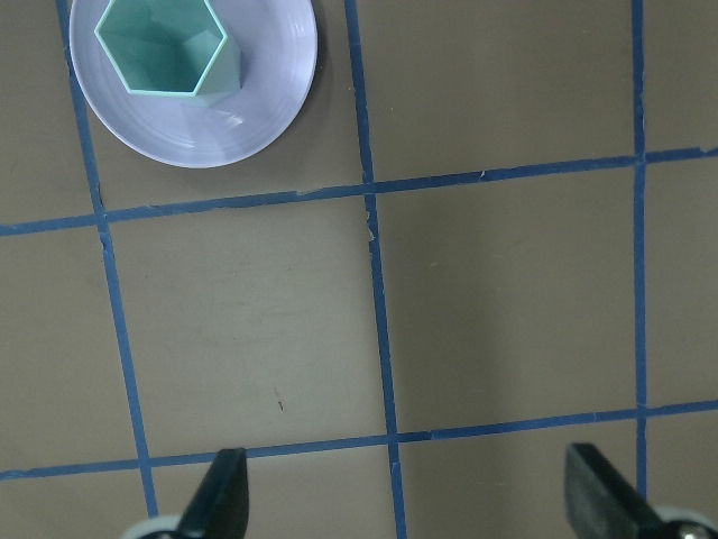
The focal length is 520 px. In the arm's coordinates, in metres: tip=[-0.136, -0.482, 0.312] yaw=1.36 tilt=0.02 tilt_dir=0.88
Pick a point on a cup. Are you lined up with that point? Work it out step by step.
Cup: at (166, 45)
Spot straight below the gripper: (373, 292)
Error right in the image ≈ -0.166 m
Error up in the image ≈ 0.214 m
Image right, in the arm's axes = (cos(yaw), sin(yaw)) = (cos(1.36), sin(1.36)) = (0.209, 0.978)
Image up, in the arm's axes = (-sin(yaw), cos(yaw)) = (-0.978, 0.209)
Move = error right × image right + error up × image up = -0.166 × (0.209, 0.978) + 0.214 × (-0.978, 0.209) = (-0.244, -0.118) m
Goal = tip + move = (-0.136, -0.482) + (-0.244, -0.118) = (-0.380, -0.600) m
Distance to move = √((-0.244)² + (-0.118)²) = 0.271 m
Lined up (within 0.02 m)? 0.271 ≥ 0.02, so no
